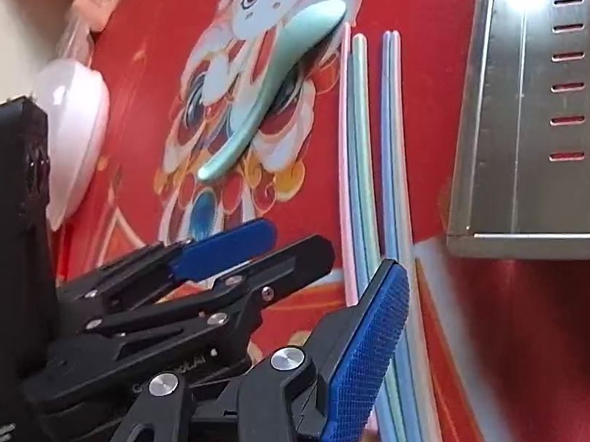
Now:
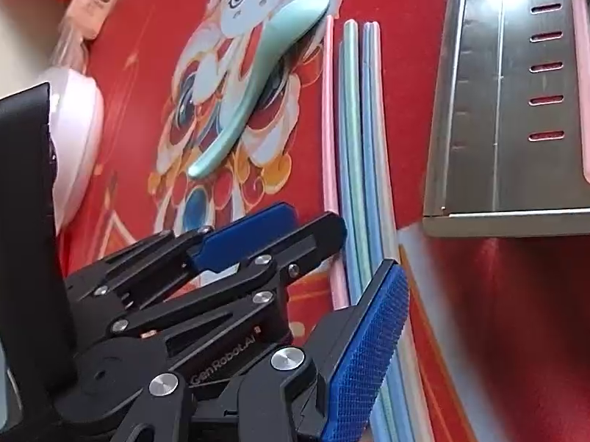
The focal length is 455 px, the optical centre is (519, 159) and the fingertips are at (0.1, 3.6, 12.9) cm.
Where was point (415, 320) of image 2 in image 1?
[429, 333]
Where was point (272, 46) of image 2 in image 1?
[286, 51]
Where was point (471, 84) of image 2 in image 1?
[493, 101]
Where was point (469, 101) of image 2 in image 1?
[490, 118]
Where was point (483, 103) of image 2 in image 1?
[504, 121]
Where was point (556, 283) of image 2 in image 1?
[573, 304]
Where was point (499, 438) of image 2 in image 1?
out of view
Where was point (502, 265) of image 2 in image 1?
[520, 284]
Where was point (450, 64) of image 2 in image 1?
[475, 82]
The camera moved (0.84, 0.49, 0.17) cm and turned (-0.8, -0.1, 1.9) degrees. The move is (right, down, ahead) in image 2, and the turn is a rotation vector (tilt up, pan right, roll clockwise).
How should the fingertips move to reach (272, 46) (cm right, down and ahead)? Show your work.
Same point in image 1: (286, 51)
Lens distortion: too large to triangulate
Estimated depth ≈ 24.7 cm
Right of the camera ≈ -15.4 cm
Down from the camera ≈ -7.0 cm
From the fingertips = (right, down, depth) - fingertips = (-15.4, -7.0, 24.7) - (0.1, 3.6, 12.9) = (-15.5, -10.6, 11.8) cm
Is that point where the fingertips would close? no
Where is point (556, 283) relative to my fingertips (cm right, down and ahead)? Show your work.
Same point in image 1: (573, 304)
Lens distortion: small
With the camera's turn undone = (573, 304) rotated by (0.8, 0.1, -1.9) degrees = (578, 295)
Shift in x = 578 - 556 = 22 px
Pixels from centre = 578 - 519 = 59 px
Depth = (focal length × move right - pixels from centre × move ahead) / shift = (455 × 0.84 - 59 × 0.17) / 22 = (382.2 - 10.03) / 22 = 372.17 / 22 = 16.9 cm
Right of the camera = (x - centre x) × depth / focal length = (556 - 519) × 16.9 / 455 = 1.4 cm
Down from the camera = (y - centre y) × depth / focal length = (283 - 159) × 16.9 / 455 = 4.6 cm
From the fingertips = (right, down, depth) - fingertips = (1.4, 4.6, 16.9) - (0.1, 3.6, 12.9) = (1.3, 1.0, 4.0) cm
Is that point where the fingertips would close? no
